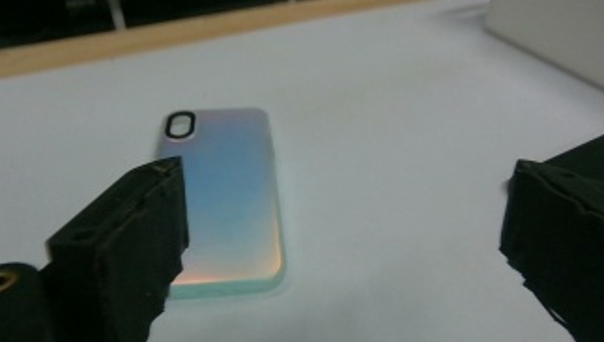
<question>camera to the spot at pixel (191, 292) distance pls
I need it in m.</question>
<answer>0.198 m.</answer>
<question>Camera-to-spot at pixel (40, 88) range (m)?</question>
<answer>0.319 m.</answer>
<question>Which is nearer to us in this shot, the spot at pixel (186, 165) or the spot at pixel (197, 92)?</question>
<answer>The spot at pixel (186, 165).</answer>
<question>For the spot at pixel (223, 0) and the spot at pixel (524, 256), whose distance to the camera is larger?</question>
<answer>The spot at pixel (223, 0).</answer>
<question>From the camera, how far is the spot at pixel (225, 215) (m)?</question>
<answer>0.229 m.</answer>
<question>In three-dimensional space, how far apart are the spot at pixel (191, 292) and the spot at pixel (524, 256) (m)?</question>
<answer>0.155 m.</answer>
<question>What distance is there between the spot at pixel (40, 88) and the spot at pixel (186, 165) (m)?</question>
<answer>0.159 m.</answer>
<question>distance from the spot at pixel (197, 92) to the spot at pixel (223, 0) (m)?</question>
<answer>1.912 m.</answer>
